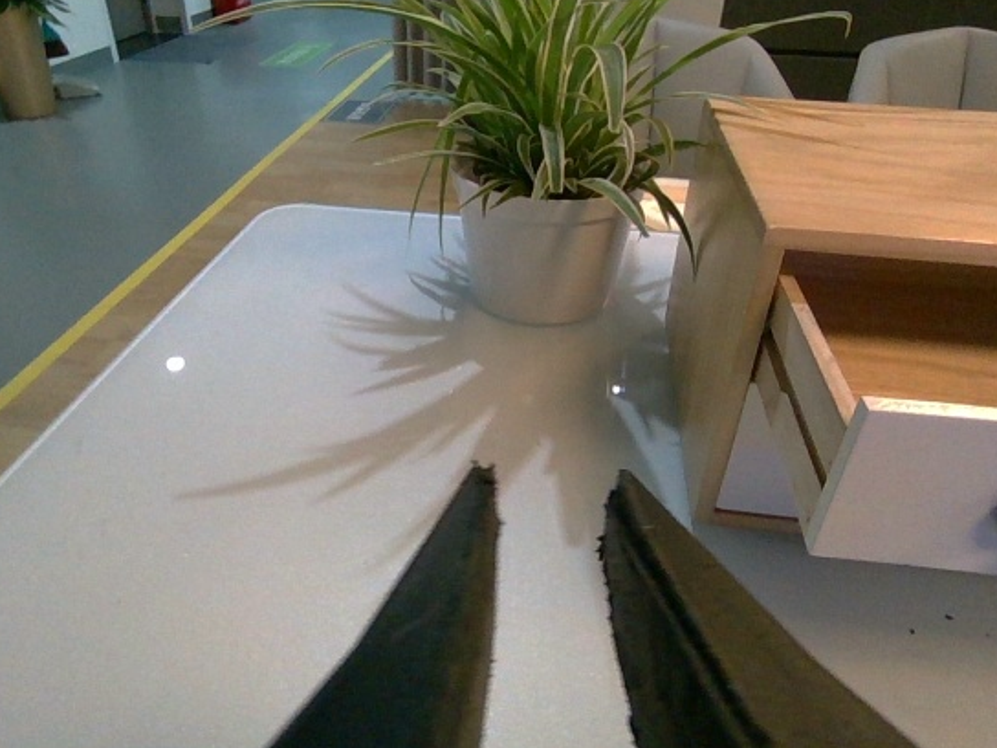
The TCP must translate sideways to align with the drawer at column 937, row 483, by 7 in to the right.
Measured along the approach axis, the fingertips are short of the drawer at column 937, row 483 by 5 in.
